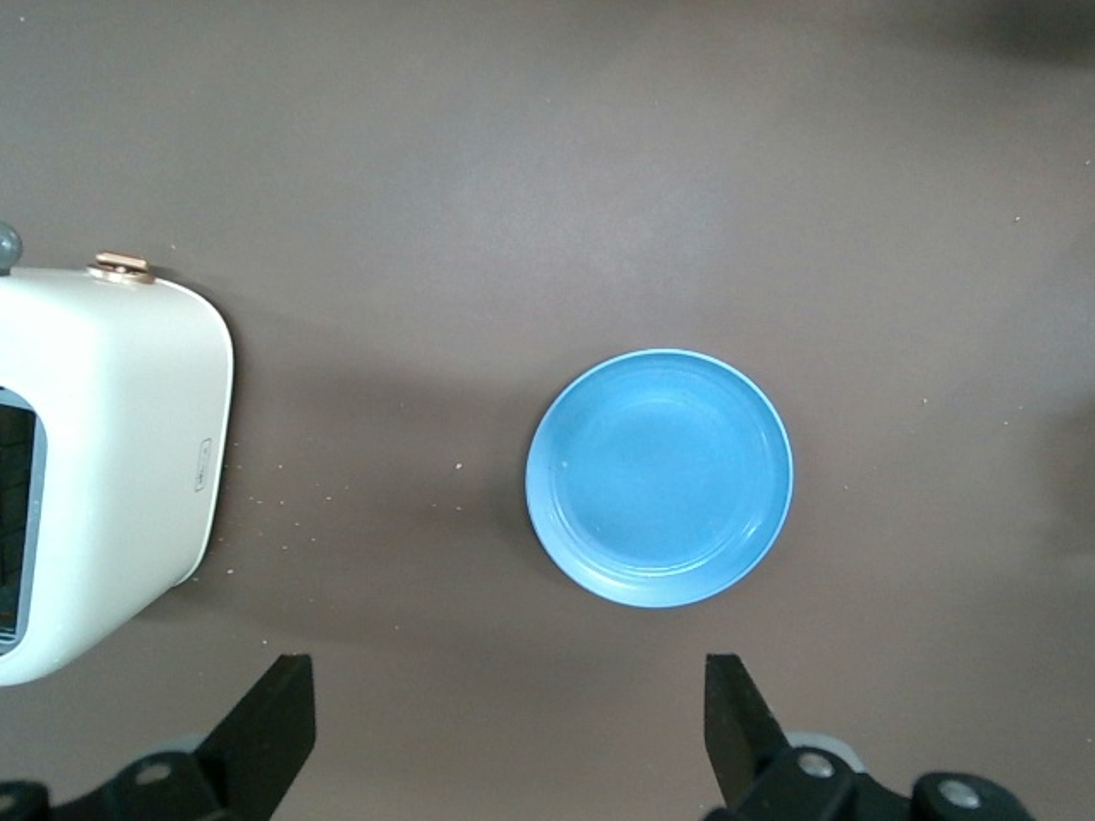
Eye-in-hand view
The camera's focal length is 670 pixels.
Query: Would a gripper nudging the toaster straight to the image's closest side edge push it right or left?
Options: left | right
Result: left
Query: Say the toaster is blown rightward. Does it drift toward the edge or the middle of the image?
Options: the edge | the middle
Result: the middle
